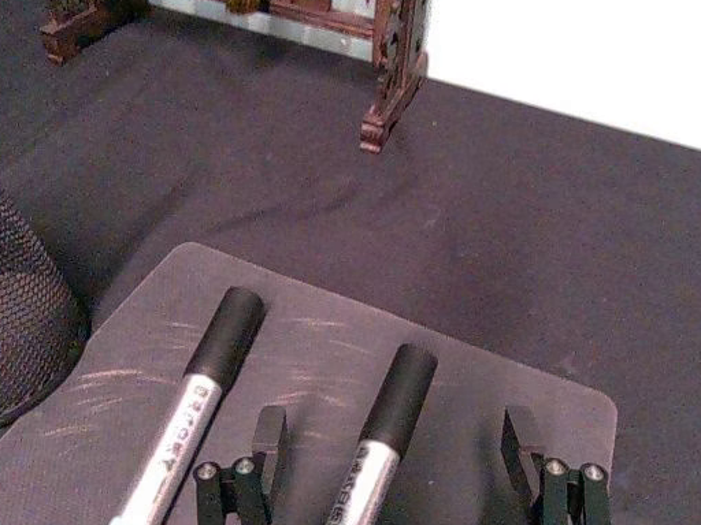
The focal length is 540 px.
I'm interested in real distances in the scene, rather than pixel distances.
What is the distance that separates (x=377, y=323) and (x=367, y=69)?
23.0 centimetres

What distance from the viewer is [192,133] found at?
0.352 metres

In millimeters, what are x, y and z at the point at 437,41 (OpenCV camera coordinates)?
(62, -159, 380)

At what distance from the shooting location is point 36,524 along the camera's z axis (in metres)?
0.203

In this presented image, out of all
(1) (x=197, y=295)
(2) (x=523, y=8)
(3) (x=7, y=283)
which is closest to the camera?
(3) (x=7, y=283)

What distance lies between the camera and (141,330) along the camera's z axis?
25.6cm

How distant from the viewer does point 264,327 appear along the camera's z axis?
258 mm

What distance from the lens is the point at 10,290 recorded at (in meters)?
0.201

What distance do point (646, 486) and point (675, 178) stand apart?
0.671ft

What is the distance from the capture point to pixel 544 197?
31.8 centimetres

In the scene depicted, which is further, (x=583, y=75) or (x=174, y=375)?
(x=583, y=75)

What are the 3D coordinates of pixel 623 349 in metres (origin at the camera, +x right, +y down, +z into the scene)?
(0.130, 0.041, 0.252)

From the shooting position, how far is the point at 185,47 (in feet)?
1.383

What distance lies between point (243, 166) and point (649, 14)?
260 millimetres

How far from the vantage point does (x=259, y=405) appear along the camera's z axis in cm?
23.2

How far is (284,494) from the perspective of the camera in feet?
0.689

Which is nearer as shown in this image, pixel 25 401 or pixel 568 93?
pixel 25 401

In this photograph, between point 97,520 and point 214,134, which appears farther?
point 214,134

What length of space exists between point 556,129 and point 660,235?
10.5 centimetres

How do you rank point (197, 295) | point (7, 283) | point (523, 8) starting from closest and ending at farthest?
point (7, 283) < point (197, 295) < point (523, 8)

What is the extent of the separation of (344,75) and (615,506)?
32.4cm

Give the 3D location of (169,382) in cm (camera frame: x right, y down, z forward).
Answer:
(-7.9, 5.2, 23.9)

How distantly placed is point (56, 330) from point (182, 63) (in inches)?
9.92
